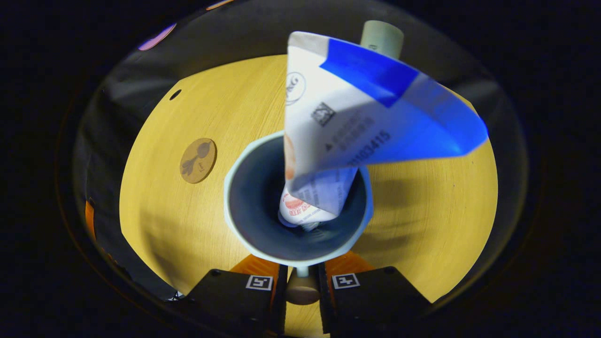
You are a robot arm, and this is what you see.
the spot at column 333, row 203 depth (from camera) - 8 centimetres
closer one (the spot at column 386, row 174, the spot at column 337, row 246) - the spot at column 337, row 246
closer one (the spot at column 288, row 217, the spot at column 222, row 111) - the spot at column 288, row 217
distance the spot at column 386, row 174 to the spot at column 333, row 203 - 14 centimetres
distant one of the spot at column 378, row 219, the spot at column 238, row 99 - the spot at column 238, row 99
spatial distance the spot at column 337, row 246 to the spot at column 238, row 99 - 30 centimetres
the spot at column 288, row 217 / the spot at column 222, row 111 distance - 26 centimetres
